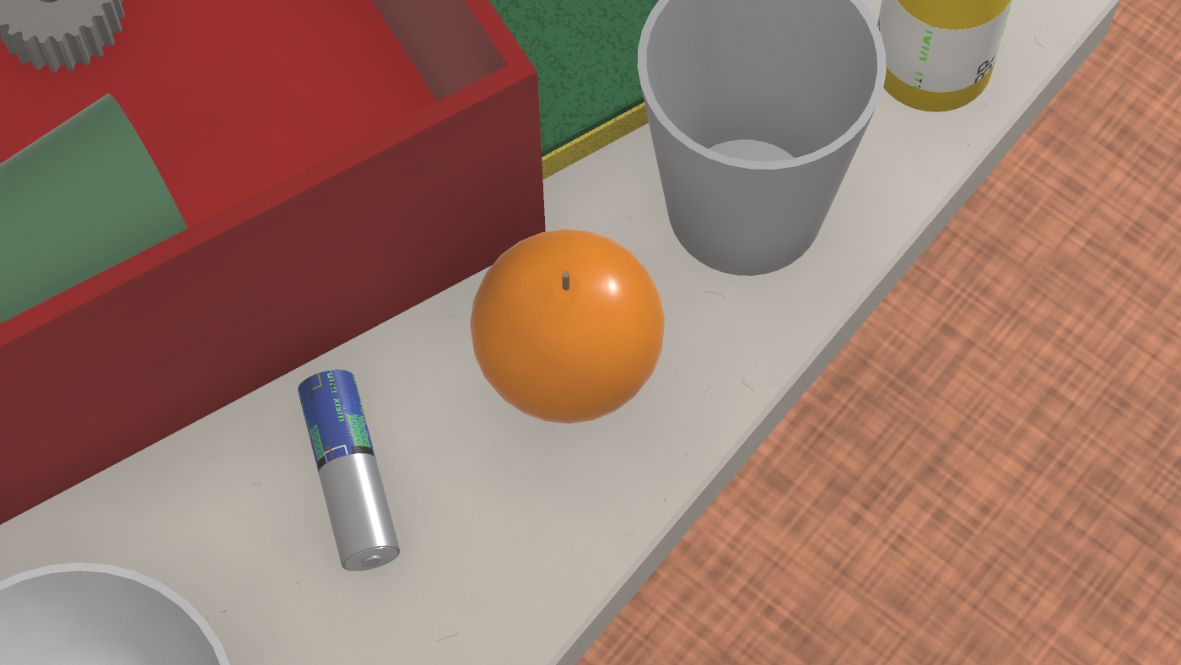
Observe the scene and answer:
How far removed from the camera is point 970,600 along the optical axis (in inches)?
60.28

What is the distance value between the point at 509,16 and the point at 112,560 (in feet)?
0.830

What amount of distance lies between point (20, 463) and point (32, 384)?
0.052 metres

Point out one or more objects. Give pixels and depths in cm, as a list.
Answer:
- cup (757, 111): 90.3 cm

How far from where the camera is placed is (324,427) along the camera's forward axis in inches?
33.55

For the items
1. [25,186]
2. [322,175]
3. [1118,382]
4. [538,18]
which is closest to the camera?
[322,175]

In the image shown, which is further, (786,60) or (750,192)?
(786,60)

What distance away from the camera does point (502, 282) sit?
0.835 meters

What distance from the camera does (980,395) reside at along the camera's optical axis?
159.1 centimetres

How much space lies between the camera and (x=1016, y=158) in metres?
1.665

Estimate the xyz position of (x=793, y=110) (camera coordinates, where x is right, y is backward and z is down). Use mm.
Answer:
(75, -894, -82)

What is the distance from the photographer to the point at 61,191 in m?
0.830

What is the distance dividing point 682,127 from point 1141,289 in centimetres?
80.7

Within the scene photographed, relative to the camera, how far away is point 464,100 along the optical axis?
0.793 m

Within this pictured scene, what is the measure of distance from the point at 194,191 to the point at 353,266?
0.335ft

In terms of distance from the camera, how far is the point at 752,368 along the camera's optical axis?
0.883 metres

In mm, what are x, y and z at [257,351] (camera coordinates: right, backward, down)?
(-118, -856, 7)

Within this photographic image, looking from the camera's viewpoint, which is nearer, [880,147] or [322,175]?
[322,175]
